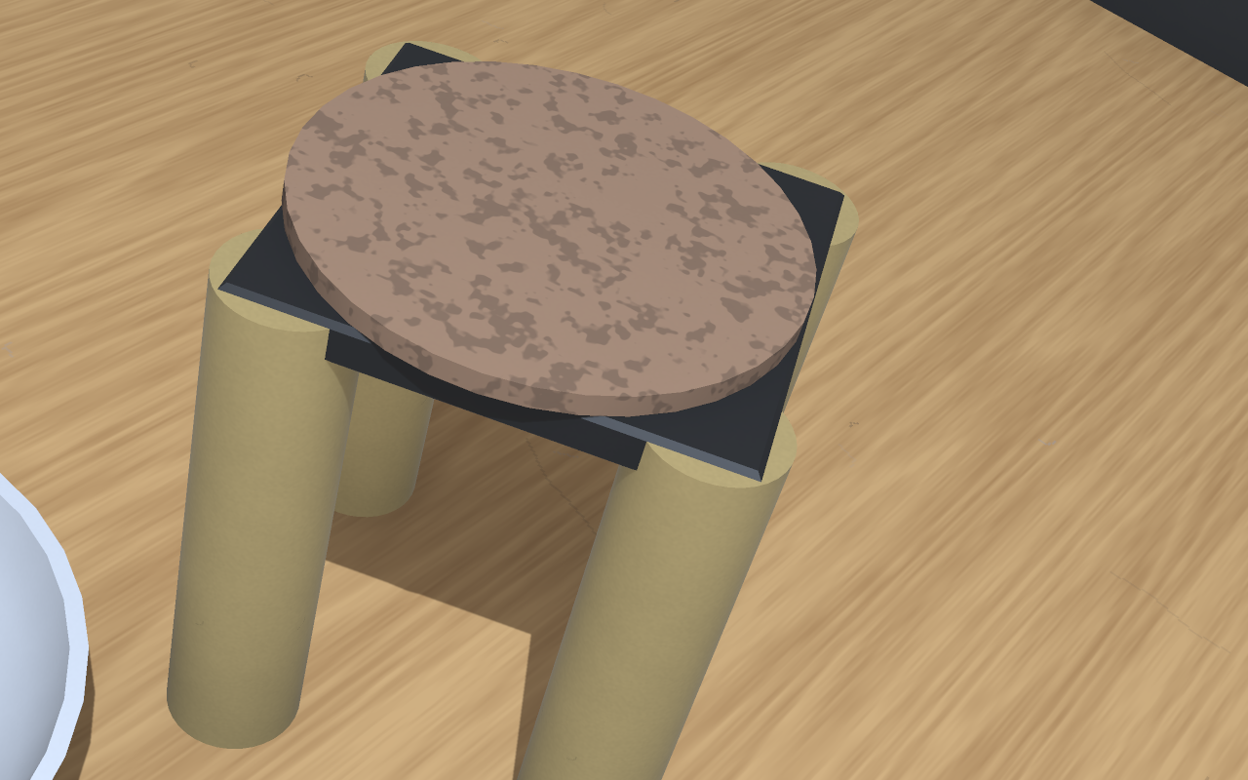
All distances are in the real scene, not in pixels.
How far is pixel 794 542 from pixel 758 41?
0.726 feet

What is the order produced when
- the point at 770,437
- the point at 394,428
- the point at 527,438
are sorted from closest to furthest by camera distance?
the point at 770,437 < the point at 394,428 < the point at 527,438

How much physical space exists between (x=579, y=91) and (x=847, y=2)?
30.6 cm

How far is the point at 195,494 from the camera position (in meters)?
0.283

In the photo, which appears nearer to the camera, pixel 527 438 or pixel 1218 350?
pixel 527 438

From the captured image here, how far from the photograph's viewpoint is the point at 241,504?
277mm

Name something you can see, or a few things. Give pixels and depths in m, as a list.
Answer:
- coaster (547, 238): 0.276 m

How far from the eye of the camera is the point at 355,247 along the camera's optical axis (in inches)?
10.36

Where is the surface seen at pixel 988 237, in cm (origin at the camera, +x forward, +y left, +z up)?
(50.6, -10.5, 4.4)

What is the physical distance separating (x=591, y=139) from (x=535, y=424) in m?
0.065

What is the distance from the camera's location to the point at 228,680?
306 mm

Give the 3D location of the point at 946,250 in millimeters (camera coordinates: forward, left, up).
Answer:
(496, -91, 40)

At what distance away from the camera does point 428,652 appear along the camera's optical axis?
34.6 cm

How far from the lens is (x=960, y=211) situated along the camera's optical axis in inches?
20.19

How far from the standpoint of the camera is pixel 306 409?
0.871ft

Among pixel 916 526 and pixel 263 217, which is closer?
pixel 916 526

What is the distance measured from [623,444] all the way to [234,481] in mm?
64

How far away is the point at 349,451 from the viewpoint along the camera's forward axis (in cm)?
35.6
